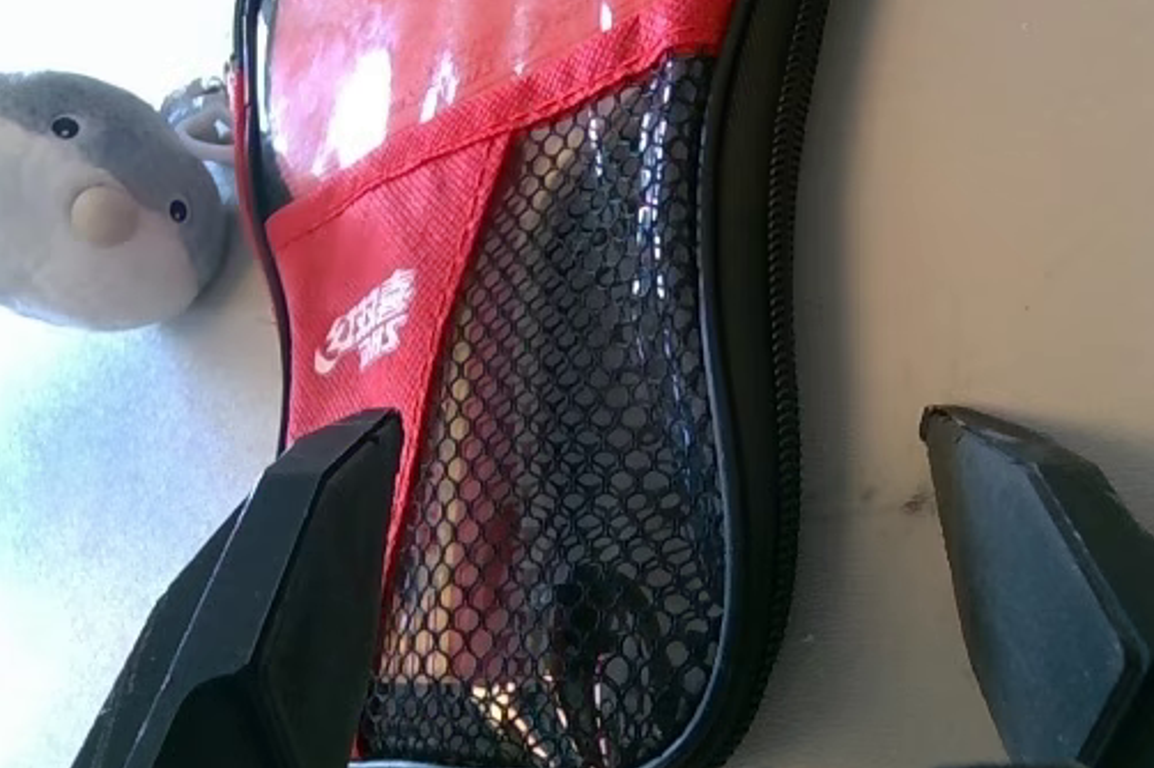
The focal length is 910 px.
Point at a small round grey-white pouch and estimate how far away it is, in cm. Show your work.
Pixel: (65, 203)
Edges: (27, 315), (105, 83)
Span in pixels = sqrt((105 - 27)^2 + (315 - 83)^2) = 245 px
Physical span: about 6.6 cm
Depth = focal length * physical span / span in pixels = 910 * 6.6 / 245 = 24.5 cm
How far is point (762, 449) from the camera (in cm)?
13.5
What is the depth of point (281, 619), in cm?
8.2
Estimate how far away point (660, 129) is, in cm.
14.5
